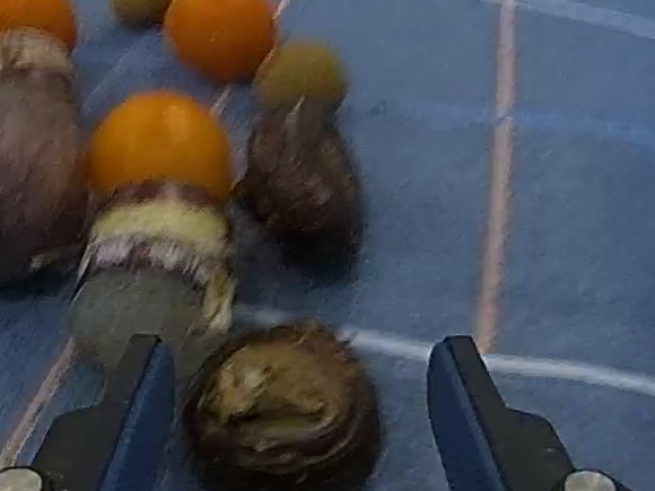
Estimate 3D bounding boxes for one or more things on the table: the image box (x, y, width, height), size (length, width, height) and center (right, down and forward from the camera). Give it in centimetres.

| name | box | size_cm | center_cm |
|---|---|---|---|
| dark brown tuber | [236, 99, 128, 166] | [3.4, 2.5, 2.7] | [-0.8, -0.9, 16.1] |

